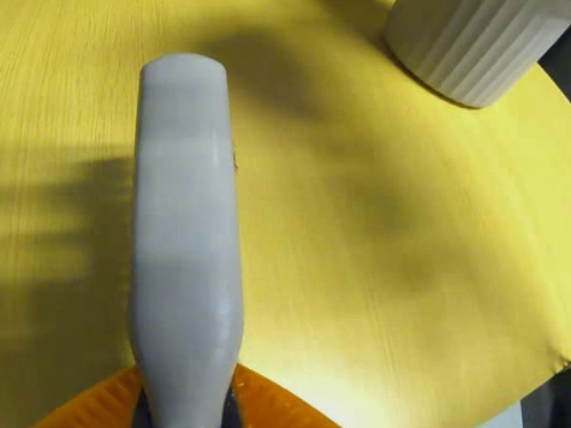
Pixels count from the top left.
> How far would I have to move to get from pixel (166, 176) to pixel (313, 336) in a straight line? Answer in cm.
15.7 cm
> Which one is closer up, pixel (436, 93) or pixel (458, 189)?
pixel (458, 189)
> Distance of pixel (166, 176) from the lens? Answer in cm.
11.2 cm
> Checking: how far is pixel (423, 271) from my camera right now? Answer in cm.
27.3 cm
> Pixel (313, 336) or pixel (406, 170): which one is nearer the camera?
pixel (313, 336)
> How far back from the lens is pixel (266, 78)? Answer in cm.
32.3 cm
